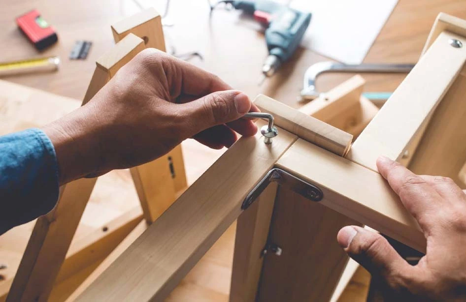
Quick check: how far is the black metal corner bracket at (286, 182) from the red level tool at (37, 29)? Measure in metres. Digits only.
0.653

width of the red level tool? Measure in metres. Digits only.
0.041

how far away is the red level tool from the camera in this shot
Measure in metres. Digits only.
1.066

